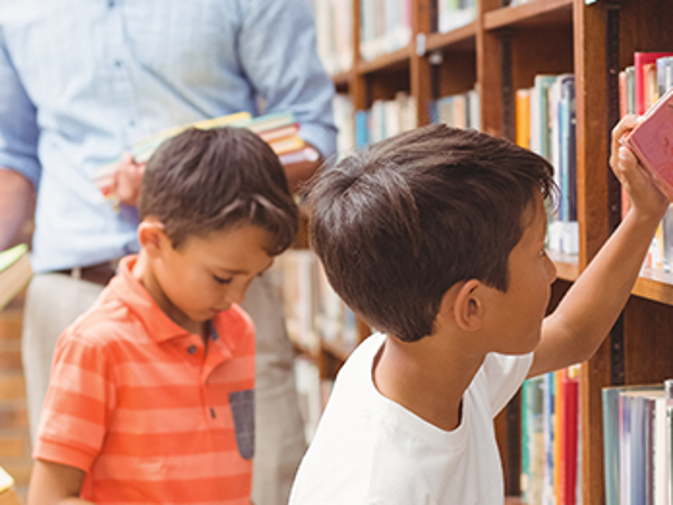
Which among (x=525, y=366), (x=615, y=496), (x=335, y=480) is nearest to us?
(x=335, y=480)

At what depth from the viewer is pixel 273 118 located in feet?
6.14

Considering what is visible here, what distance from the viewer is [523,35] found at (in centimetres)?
199

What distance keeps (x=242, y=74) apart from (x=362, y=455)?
4.02 feet

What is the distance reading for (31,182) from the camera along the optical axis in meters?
2.35

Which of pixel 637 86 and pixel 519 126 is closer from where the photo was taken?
pixel 637 86

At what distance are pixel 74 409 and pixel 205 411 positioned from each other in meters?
0.18

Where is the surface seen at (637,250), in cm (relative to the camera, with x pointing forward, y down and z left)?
(136, 0, -33)

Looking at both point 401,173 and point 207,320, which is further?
point 207,320

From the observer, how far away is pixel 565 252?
5.76 ft

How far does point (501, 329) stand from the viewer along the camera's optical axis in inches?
44.2

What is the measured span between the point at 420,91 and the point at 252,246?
1000 millimetres

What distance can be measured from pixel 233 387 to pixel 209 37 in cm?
71

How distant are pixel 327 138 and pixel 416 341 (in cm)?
103

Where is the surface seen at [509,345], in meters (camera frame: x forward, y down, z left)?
(1.14, 0.08, -0.16)

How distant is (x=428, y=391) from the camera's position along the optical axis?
1.14m

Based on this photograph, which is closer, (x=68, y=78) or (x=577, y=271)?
(x=577, y=271)

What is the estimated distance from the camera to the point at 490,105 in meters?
1.98

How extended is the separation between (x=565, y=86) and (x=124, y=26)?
0.78 metres

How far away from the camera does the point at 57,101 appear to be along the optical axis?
2.16 m

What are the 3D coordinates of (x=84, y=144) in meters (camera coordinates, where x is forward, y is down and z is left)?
(2.14, -0.18, 0.43)

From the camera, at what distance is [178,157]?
5.12 ft

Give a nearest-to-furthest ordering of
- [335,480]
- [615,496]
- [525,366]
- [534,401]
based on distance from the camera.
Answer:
[335,480], [525,366], [615,496], [534,401]
